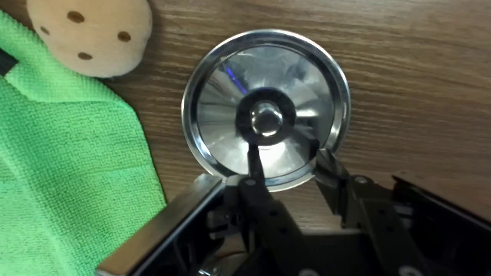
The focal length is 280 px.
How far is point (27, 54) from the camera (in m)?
0.15
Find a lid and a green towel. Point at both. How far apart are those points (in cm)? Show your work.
Lid: at (266, 98), depth ≈ 16.4 cm
Green towel: at (81, 190), depth ≈ 17.8 cm
Difference in the image plane ≈ 12.9 cm
Depth difference = 17.8 - 16.4 = 1.4 cm
Distance = sqrt(difference in the image plane^2 + depth difference^2) = sqrt(12.9^2 + 1.4^2) = 13.0 cm
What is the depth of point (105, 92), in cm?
15.6
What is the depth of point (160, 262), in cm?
8.6
